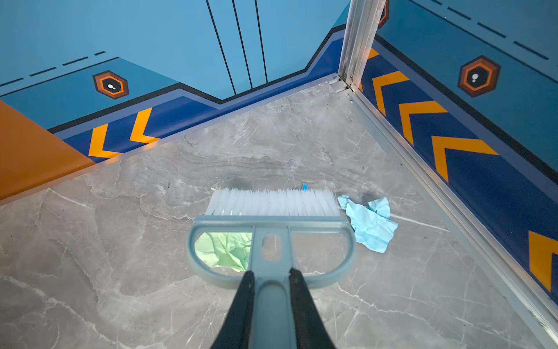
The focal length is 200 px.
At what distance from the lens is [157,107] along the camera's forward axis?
377 mm

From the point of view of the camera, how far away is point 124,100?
34.3 cm

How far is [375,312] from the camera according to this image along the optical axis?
0.232m

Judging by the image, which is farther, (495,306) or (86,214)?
(86,214)

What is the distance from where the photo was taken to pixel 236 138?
382 mm

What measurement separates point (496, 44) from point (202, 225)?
1.186 ft

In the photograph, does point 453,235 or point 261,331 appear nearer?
point 261,331

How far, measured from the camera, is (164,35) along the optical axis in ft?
0.977

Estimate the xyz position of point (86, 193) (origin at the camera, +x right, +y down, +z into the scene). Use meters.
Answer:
(-0.337, 0.042, 0.356)

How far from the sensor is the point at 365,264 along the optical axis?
0.842 ft

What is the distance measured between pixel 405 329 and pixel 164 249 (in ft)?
1.063

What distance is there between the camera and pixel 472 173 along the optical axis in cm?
30.0

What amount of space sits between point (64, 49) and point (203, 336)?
39.8 cm

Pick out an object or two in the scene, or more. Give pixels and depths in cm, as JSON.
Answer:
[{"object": "brush", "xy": [272, 202], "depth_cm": 13.8}]

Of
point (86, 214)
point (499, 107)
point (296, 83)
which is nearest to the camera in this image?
point (499, 107)

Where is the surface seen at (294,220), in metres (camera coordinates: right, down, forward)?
(0.013, 0.029, 0.117)

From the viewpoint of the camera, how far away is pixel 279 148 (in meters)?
0.359

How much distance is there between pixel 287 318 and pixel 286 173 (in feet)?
0.886
